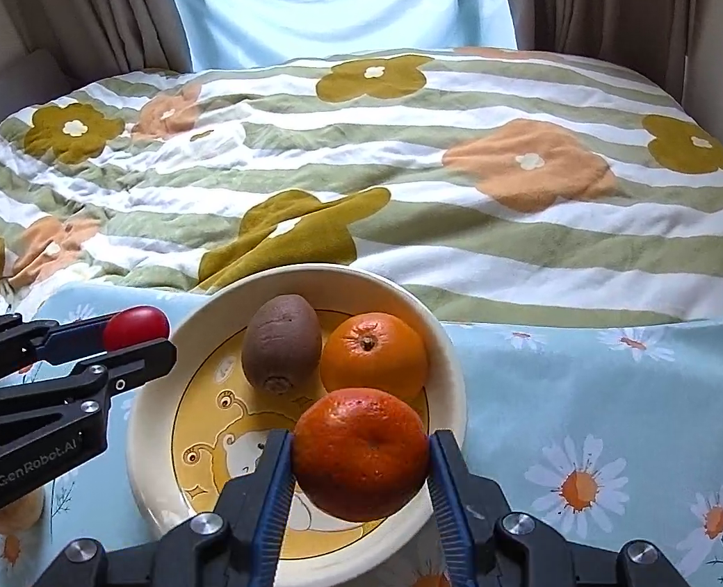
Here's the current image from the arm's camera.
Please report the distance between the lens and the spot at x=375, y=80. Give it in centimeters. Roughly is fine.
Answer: roughly 89 cm
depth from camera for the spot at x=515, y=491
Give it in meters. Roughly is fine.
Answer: roughly 0.20 m
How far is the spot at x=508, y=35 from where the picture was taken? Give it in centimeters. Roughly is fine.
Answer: roughly 117 cm
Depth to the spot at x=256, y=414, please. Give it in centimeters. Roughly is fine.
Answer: roughly 25 cm
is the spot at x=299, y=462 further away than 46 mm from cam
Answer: yes
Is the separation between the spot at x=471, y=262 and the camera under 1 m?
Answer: yes
